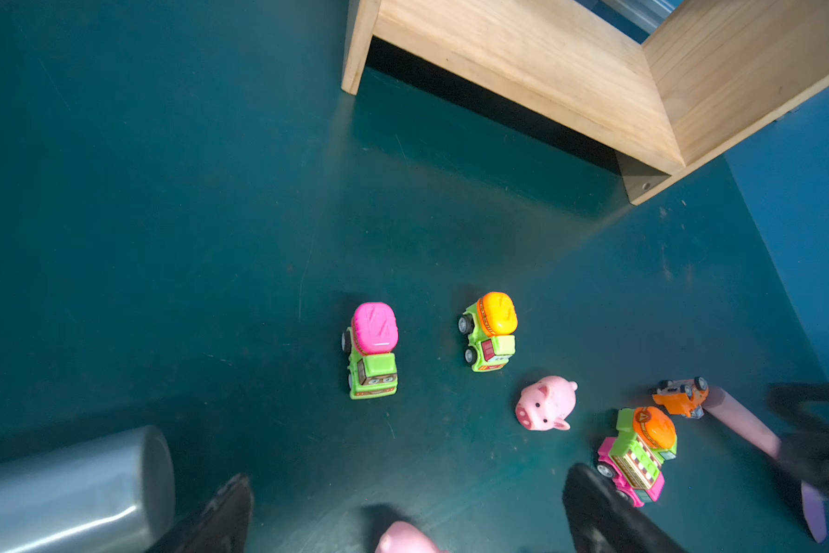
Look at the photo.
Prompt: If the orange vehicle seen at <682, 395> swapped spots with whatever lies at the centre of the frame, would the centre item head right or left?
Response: right

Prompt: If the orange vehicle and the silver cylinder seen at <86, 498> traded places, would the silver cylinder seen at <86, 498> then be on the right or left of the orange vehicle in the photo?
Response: right

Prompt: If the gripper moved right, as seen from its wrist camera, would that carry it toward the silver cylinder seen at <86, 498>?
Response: no

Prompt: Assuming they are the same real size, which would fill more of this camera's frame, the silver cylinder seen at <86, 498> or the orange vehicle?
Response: the silver cylinder

